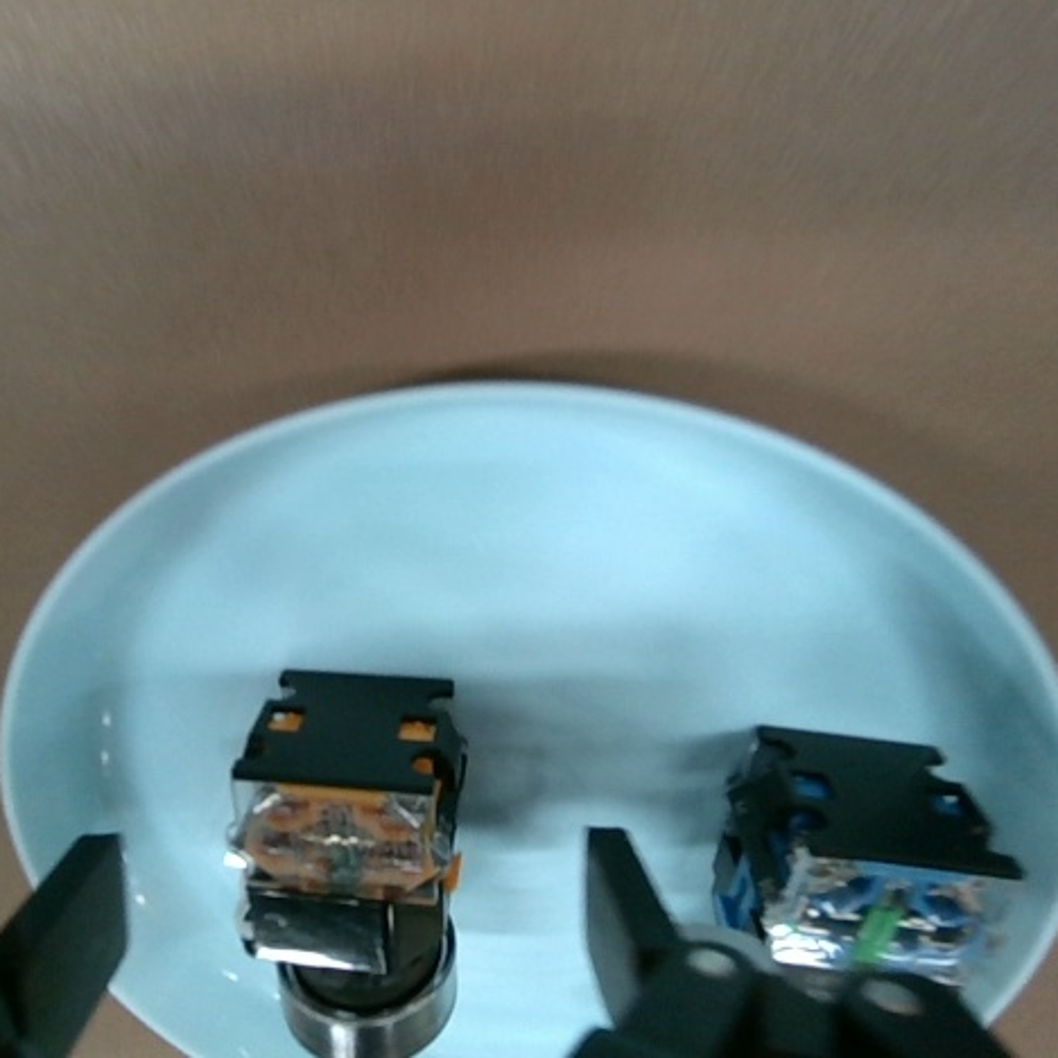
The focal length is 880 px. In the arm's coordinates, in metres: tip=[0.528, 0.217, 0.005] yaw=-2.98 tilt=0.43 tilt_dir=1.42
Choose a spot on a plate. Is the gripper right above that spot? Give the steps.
Plate: pixel (640, 577)
Spot straight below the gripper: (359, 856)
Error right in the image ≈ 0.047 m
Error up in the image ≈ 0.056 m
Image right, in the arm's axes = (cos(yaw), sin(yaw)) = (cos(-2.98), sin(-2.98)) = (-0.987, -0.161)
Image up, in the arm's axes = (-sin(yaw), cos(yaw)) = (0.161, -0.987)
Move = error right × image right + error up × image up = 0.047 × (-0.987, -0.161) + 0.056 × (0.161, -0.987) = (-0.037, -0.063) m
Goal = tip + move = (0.528, 0.217) + (-0.037, -0.063) = (0.491, 0.154) m
Length of the move = √((-0.037)² + (-0.063)²) = 0.073 m
Lined up (within 0.02 m)? 0.073 ≥ 0.02, so no
